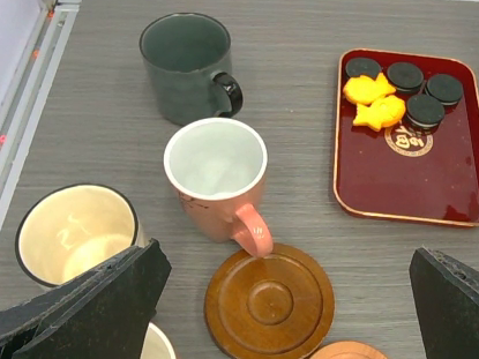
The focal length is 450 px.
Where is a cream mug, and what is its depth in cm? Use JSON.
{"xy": [79, 225], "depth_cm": 37.9}
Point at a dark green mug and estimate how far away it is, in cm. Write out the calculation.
Location: (186, 46)
Endpoints: (149, 76), (229, 59)
Span in pixels = sqrt((229 - 149)**2 + (76 - 59)**2) = 82 px
Real span ~ 8.1 cm
Distance = focal length * real span / span in pixels = 450 * 8.1 / 82 = 44.5 cm
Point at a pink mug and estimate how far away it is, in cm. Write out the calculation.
Location: (217, 155)
Endpoints: (213, 118), (220, 240)
Span in pixels = sqrt((220 - 213)**2 + (240 - 118)**2) = 122 px
Real span ~ 10.9 cm
Distance = focal length * real span / span in pixels = 450 * 10.9 / 122 = 40.2 cm
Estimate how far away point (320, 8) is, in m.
0.629
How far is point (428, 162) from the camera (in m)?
0.497
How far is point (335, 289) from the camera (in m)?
0.416
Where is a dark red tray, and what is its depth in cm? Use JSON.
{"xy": [432, 179], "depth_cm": 48.5}
